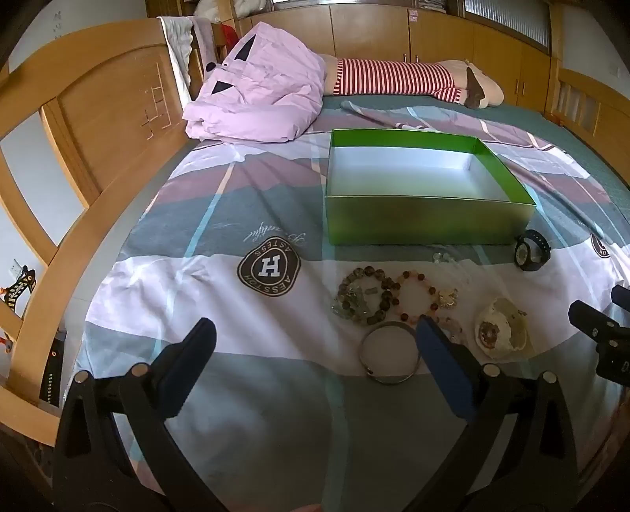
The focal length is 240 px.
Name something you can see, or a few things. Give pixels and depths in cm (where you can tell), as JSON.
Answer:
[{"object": "bed", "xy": [276, 378], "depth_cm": 19.5}, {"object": "metal bangle", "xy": [390, 353]}, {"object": "empty green box", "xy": [425, 221], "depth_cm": 25.1}, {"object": "white watch", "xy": [502, 329], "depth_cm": 16.0}]

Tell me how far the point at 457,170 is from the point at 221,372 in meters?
0.489

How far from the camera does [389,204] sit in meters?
0.241

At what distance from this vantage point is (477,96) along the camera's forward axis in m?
0.689

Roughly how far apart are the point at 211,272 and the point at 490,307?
0.316m

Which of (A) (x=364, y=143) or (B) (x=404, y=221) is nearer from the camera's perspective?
(B) (x=404, y=221)

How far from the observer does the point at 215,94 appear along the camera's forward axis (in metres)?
0.502

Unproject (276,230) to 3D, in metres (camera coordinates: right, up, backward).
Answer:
(-0.052, 0.027, -0.318)

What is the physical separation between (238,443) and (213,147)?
673 mm

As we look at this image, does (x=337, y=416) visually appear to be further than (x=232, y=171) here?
No

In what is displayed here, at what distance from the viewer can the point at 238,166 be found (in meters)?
0.476

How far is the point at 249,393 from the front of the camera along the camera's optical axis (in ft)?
0.610

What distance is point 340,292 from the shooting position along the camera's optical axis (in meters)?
0.248

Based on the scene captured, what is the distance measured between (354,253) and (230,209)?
8.56 inches

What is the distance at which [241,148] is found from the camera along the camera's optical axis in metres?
0.517

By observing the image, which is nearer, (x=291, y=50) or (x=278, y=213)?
(x=278, y=213)

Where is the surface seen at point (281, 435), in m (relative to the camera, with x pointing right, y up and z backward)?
(-0.028, -0.155, -0.158)

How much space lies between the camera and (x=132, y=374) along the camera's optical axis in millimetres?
57
